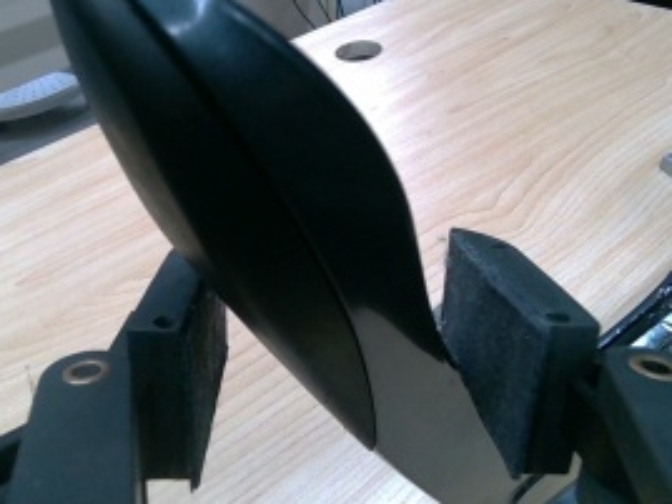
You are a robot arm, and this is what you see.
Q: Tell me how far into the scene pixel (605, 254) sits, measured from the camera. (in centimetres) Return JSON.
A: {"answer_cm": 34.0}
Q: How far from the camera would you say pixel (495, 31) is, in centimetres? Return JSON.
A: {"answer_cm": 57.1}
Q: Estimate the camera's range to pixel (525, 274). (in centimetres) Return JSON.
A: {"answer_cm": 9.1}
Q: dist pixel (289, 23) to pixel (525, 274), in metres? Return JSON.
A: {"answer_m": 1.854}
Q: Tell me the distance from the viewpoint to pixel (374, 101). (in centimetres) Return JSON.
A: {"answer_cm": 49.6}
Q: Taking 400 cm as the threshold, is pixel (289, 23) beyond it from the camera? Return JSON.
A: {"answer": false}
